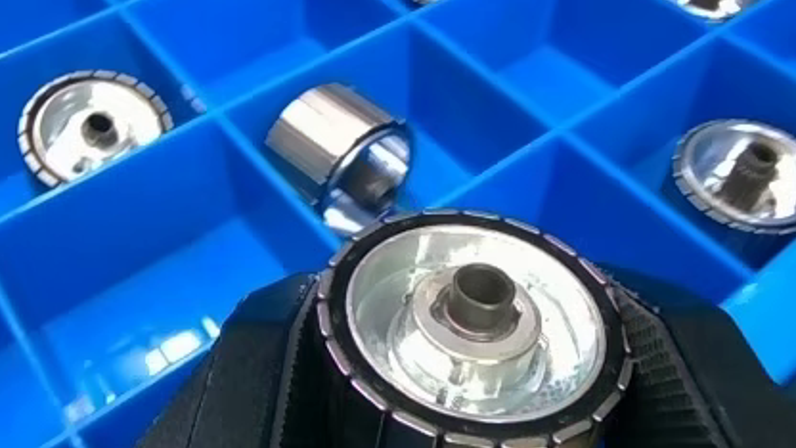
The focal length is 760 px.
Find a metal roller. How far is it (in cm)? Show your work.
Position in the image: (471, 336)
Endpoints: (328, 387), (630, 367)
Apparent size = sqrt((630 - 328)^2 + (387 - 367)^2) = 303 px
Real size: about 3.2 cm
Distance from the camera = focal length * real size / apparent size = 760 * 3.2 / 303 = 8.0 cm
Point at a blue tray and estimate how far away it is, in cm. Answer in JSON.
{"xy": [16, 326], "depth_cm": 14.4}
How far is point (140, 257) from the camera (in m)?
0.179
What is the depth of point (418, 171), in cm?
20.0
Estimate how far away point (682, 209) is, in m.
0.169
